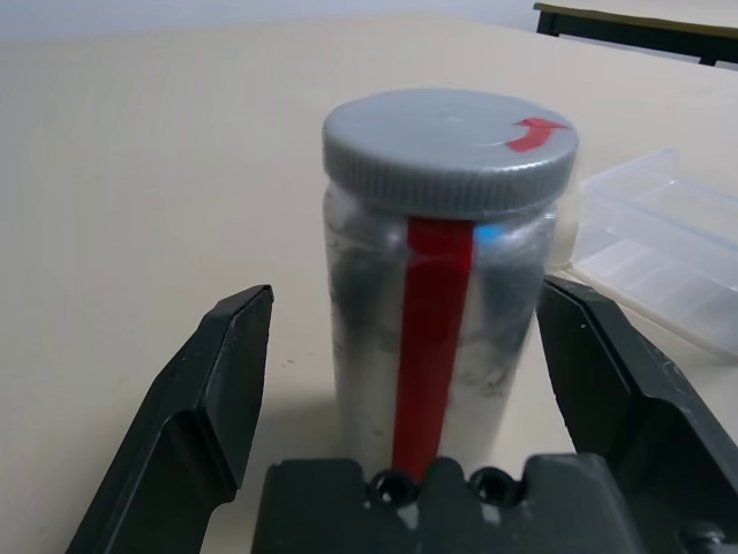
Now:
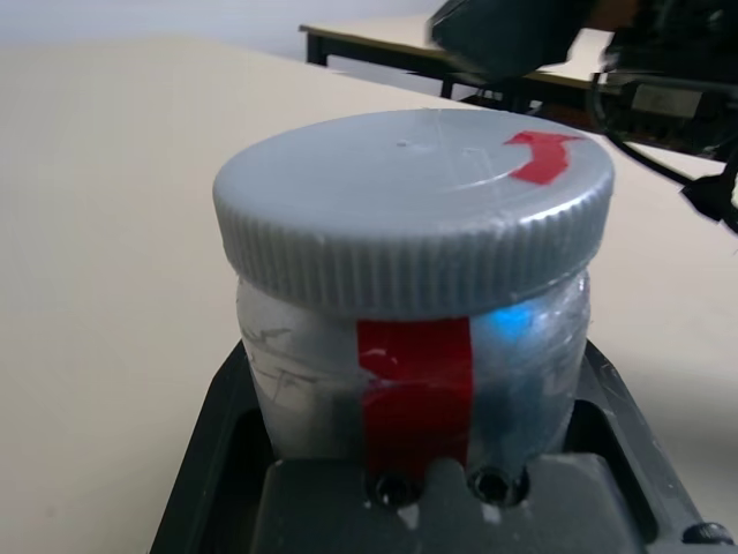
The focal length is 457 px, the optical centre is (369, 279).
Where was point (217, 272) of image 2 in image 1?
hidden
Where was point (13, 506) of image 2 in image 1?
[326, 282]
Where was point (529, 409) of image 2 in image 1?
on the gripper
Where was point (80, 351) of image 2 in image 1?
hidden
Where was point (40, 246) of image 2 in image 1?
hidden
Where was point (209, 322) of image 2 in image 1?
hidden
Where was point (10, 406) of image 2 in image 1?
[321, 232]
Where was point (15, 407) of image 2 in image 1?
[324, 233]
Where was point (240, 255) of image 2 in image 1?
on the gripper
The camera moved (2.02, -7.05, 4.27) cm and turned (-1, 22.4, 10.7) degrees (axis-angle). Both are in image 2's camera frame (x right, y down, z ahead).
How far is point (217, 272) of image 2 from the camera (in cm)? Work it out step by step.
Match in image 1: hidden, so can't triangulate
Estimated depth ~ 28.0 cm
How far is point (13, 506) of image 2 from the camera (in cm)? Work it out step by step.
Match in image 1: (326, 282)
Lens distortion: small
Corrected for the turn = (326, 282) rotated by (1, -22.4, -10.7) degrees = (130, 301)
Parallax in y = 301 - 506 = -205 px
Pixels from centre = 301 - 279 = 22 px
Depth = (focal length * move down - pixels from centre * move ahead) / parallax = (457 * (-7.05) - 22 * 4.27) / (-205) = (-3221.85 - 93.94) / (-205) = -3315.79 / (-205) = 16.2 cm
